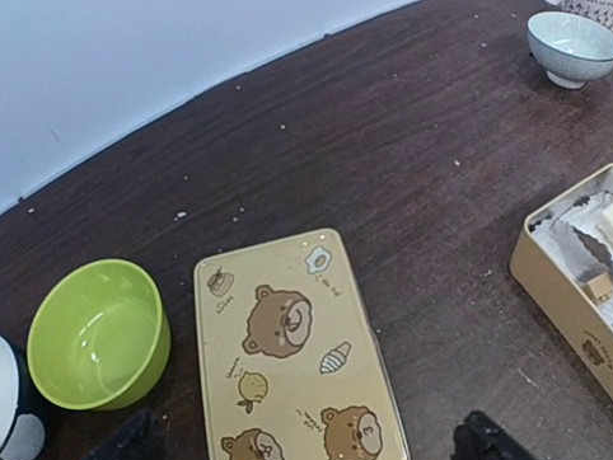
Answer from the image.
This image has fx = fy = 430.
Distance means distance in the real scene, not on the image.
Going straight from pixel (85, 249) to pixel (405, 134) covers 13 inches.
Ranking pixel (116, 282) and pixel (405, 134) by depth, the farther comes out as pixel (405, 134).
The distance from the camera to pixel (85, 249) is 15 inches.
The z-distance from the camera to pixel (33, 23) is 14 inches.
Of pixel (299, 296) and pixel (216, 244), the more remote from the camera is pixel (216, 244).
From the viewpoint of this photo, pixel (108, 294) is 12 inches away.
